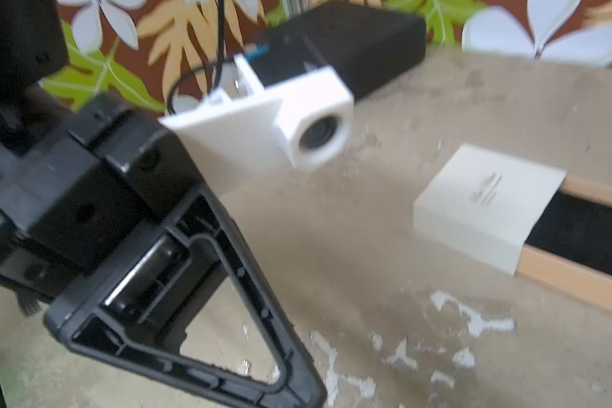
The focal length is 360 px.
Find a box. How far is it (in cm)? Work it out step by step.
Pixel: (565, 231)
Endpoints: (522, 276), (562, 170)
Span in the image = sqrt((562 - 522)**2 + (276 - 170)**2) = 113 px
Real span ~ 9.4 cm
Depth = focal length * real span / span in the image = 360 * 9.4 / 113 = 29.9 cm
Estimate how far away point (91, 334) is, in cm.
11.4
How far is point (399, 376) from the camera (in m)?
0.264
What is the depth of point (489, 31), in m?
0.554
